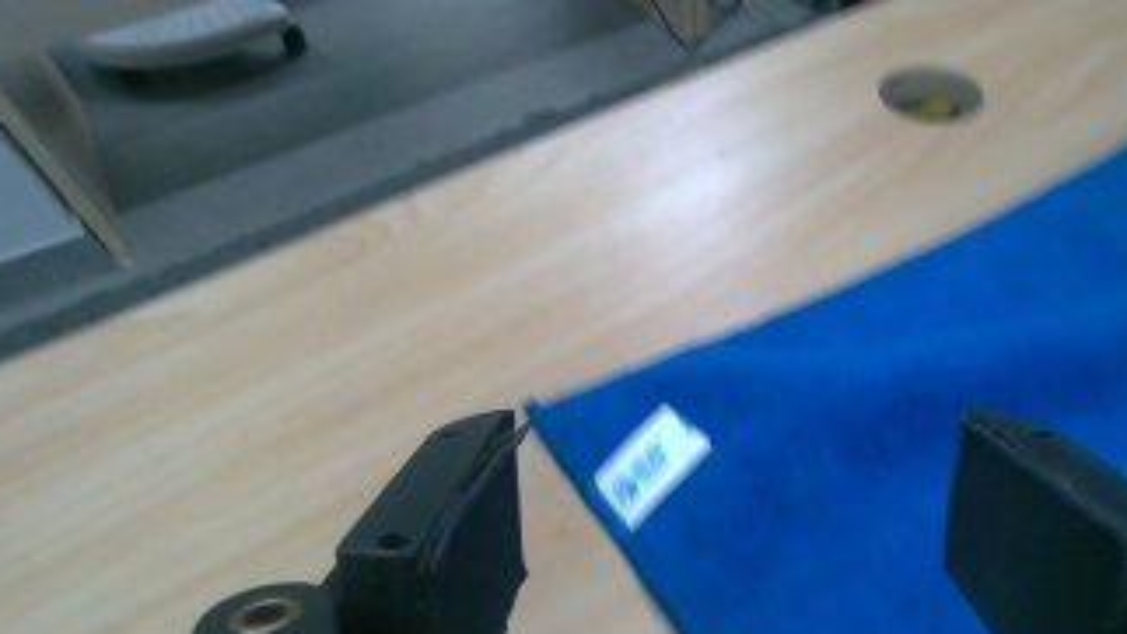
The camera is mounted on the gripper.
What is the longest dimension of the small white tag at pixel (656,457)?
1) 34 millimetres
2) 51 millimetres
3) 15 millimetres
4) 22 millimetres
1)
